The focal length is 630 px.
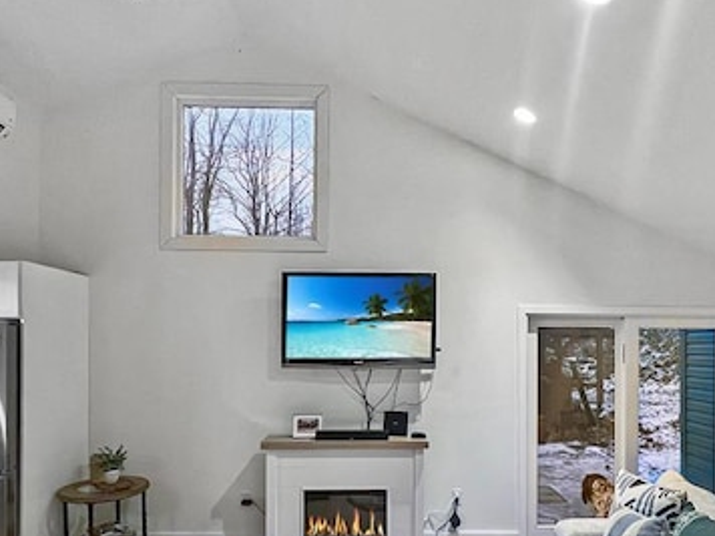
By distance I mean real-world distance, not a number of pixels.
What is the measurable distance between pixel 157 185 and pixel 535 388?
324 cm

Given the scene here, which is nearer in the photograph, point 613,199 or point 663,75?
point 663,75

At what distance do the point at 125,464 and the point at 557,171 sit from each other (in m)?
3.79

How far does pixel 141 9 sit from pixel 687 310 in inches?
171

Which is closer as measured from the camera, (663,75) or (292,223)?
(663,75)

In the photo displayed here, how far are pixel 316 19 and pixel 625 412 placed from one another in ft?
11.6

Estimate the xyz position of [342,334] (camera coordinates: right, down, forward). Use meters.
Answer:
(-0.10, 0.49, 4.49)

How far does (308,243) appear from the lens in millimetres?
4733

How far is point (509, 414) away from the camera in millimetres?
4552

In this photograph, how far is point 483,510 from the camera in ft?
14.7

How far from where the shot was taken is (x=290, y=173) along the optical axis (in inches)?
195

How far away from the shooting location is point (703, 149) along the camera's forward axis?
3159mm

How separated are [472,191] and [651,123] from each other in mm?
1682

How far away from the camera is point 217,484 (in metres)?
4.58

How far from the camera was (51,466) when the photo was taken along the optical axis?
4.15 metres

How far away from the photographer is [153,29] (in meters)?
4.40

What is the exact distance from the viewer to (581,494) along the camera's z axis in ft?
14.8

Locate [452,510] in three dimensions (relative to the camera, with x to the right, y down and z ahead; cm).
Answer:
(71, 180, 447)

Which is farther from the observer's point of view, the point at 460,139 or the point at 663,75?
the point at 460,139

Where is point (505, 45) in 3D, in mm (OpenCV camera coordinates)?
(741, -1099, 3140)

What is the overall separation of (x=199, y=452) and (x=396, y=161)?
8.57ft
